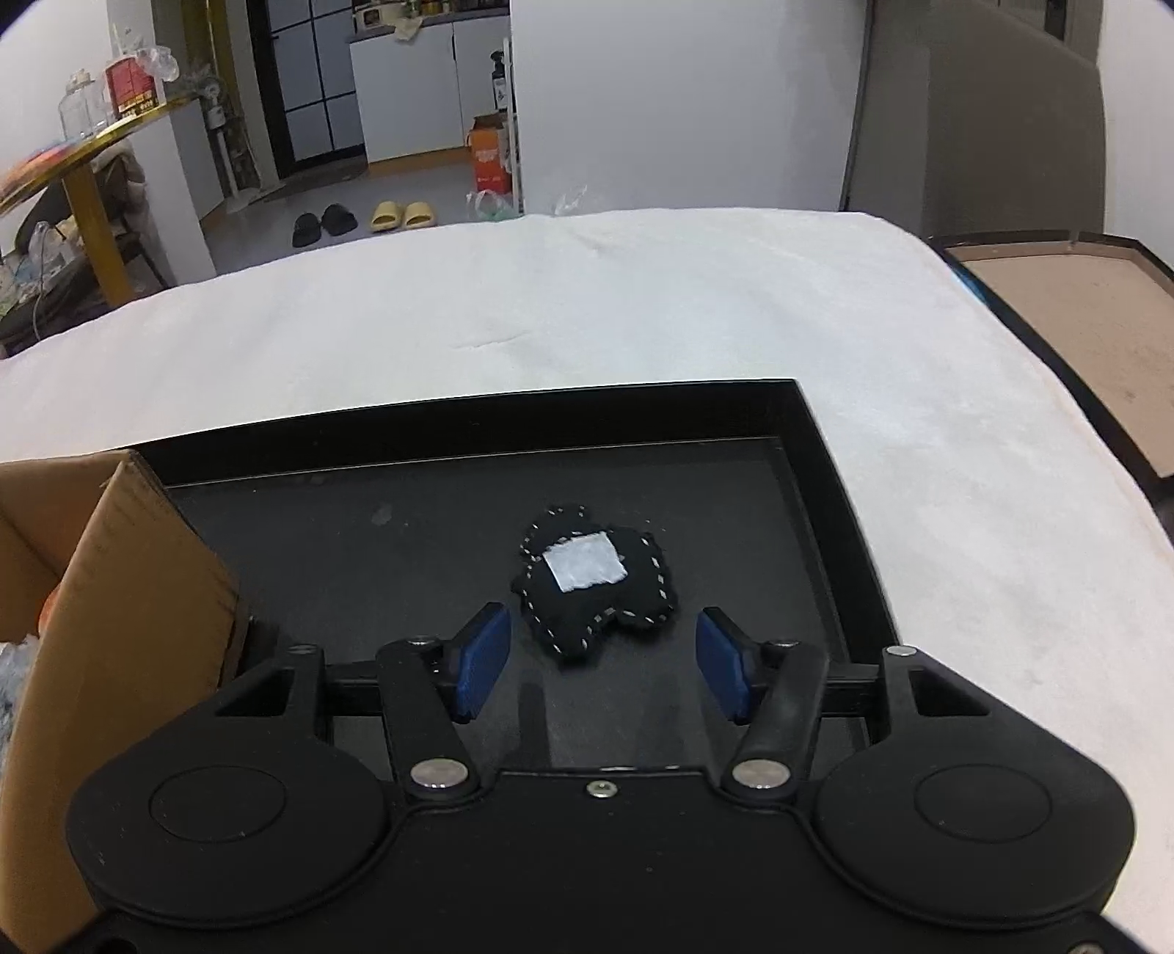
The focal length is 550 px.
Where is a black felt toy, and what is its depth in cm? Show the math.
Pixel: (591, 580)
Endpoints: (521, 600), (659, 547)
Span in the image = √((659 - 521)² + (600 - 547)²) = 148 px
Real span ≈ 5.2 cm
Distance from the camera = focal length × real span / span in the image = 550 × 5.2 / 148 = 19.3 cm
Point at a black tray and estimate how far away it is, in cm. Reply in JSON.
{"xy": [822, 470], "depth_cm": 20.7}
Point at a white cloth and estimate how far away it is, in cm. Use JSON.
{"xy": [660, 323], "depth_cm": 34.5}
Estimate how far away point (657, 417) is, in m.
0.243
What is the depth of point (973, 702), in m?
0.067
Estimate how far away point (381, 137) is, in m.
2.021
